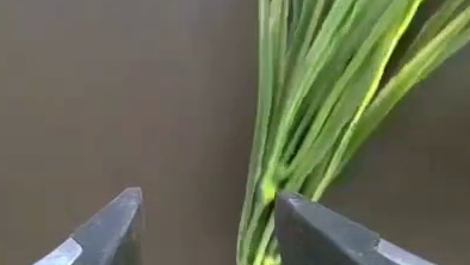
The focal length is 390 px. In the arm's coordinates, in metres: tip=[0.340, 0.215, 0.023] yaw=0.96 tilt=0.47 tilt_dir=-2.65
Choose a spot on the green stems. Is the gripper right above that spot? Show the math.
Green stems: at (265, 200)
Spot straight below the gripper: (246, 186)
Offset right in the picture ~ 0.010 m
Offset up in the picture ~ 0.002 m
Picture right, in the arm's axes = (cos(yaw), sin(yaw)) = (cos(0.96), sin(0.96)) = (0.574, 0.819)
Picture up, in the arm's axes = (-sin(yaw), cos(yaw)) = (-0.819, 0.574)
Move = offset right * picture right + offset up * picture up = 0.010 * (0.574, 0.819) + 0.002 * (-0.819, 0.574) = (0.004, 0.009) m
Goal = tip + move = (0.340, 0.215) + (0.004, 0.009) = (0.344, 0.224) m
Distance to move = sqrt(0.004**2 + 0.009**2) = 0.010 m
Lined up (within 0.02 m)? 0.010 < 0.02, so yes
